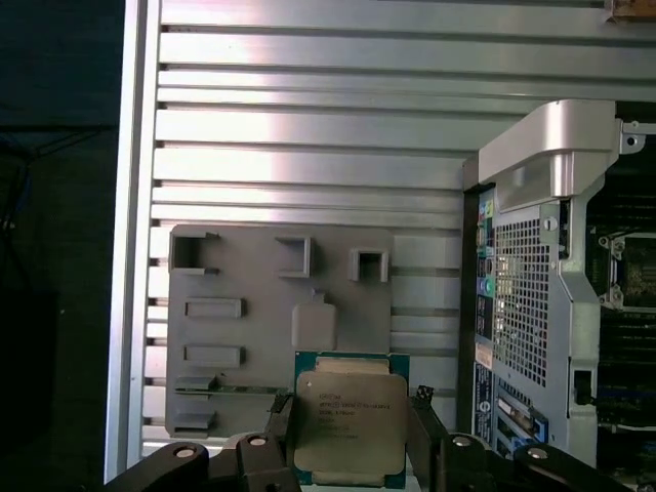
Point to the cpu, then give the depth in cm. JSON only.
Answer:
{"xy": [351, 418], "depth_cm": 15.5}

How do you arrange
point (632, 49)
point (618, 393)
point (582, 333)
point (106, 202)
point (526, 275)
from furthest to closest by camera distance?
point (106, 202) > point (632, 49) > point (618, 393) > point (526, 275) > point (582, 333)

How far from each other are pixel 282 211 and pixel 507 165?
0.21m

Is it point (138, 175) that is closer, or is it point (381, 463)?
point (381, 463)

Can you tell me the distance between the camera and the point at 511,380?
306 millimetres

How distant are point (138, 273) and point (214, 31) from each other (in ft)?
0.85

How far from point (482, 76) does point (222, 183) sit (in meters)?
0.28

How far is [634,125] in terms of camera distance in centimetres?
23.5

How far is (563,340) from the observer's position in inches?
9.41

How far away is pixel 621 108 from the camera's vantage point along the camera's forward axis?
9.22 inches

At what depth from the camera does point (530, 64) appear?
0.41 m

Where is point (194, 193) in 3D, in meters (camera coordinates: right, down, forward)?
(-0.133, -0.059, 0.409)

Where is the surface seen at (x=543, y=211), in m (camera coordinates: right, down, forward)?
(0.134, -0.025, 0.249)

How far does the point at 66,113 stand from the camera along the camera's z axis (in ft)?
4.14

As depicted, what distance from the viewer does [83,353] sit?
1239mm

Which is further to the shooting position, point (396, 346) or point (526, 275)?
point (396, 346)

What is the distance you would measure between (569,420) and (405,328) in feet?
0.60

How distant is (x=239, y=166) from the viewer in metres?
0.41
